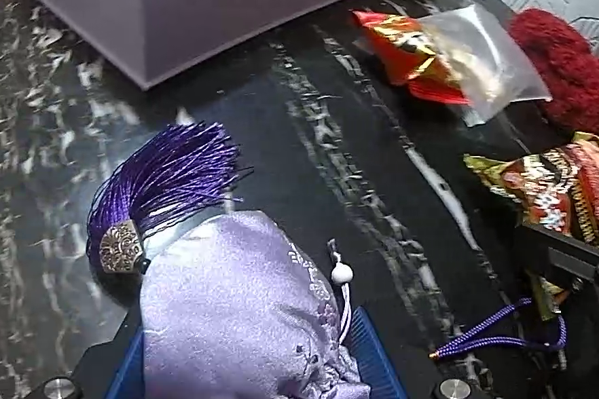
Within the camera frame, is the purple tassel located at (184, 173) situated up or down from the lilac satin pouch?
Up.
Tell me whether the lilac satin pouch has to head closer to the camera or farther from the camera to reach the purple tassel.
Farther.
is the purple tassel more than 0.05 m across
Answer yes or no.
No.
which way would the purple tassel have to go, left or right, to be in the middle of the frame horizontally?
Right.
